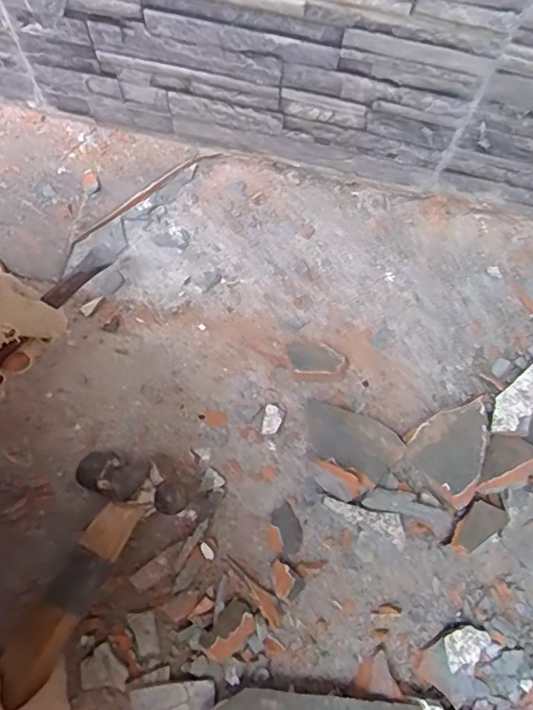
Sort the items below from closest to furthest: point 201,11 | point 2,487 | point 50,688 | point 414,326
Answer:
point 50,688 < point 201,11 < point 2,487 < point 414,326

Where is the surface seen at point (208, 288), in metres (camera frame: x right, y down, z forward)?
(-0.058, -0.066, 0.564)

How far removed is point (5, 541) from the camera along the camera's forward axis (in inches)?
19.34

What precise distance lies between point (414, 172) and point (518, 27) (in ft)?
0.556

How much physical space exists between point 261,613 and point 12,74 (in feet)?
1.805

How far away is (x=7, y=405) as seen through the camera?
52.2cm

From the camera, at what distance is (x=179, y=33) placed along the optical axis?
1.495 ft

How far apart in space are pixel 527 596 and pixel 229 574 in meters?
0.255

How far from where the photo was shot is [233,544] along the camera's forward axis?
49.9 centimetres

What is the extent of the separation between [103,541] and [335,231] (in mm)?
367

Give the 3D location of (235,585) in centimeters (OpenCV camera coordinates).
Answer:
(-2.7, 19.9, 48.5)

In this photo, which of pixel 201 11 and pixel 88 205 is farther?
pixel 88 205

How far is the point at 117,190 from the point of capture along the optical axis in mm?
572

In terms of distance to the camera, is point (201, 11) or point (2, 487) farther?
point (2, 487)

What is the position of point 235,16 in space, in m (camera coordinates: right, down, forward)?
(-0.024, -0.258, 0.429)

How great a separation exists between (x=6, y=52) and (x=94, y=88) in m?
0.081

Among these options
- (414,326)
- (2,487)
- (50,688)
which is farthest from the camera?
(414,326)

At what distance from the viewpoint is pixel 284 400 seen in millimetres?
536

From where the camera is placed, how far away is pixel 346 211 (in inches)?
23.16

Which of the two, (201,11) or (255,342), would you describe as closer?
(201,11)

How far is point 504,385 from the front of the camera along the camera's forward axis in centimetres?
52.4

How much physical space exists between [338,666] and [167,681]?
0.461ft

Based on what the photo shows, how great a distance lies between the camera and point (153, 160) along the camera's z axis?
0.582 meters
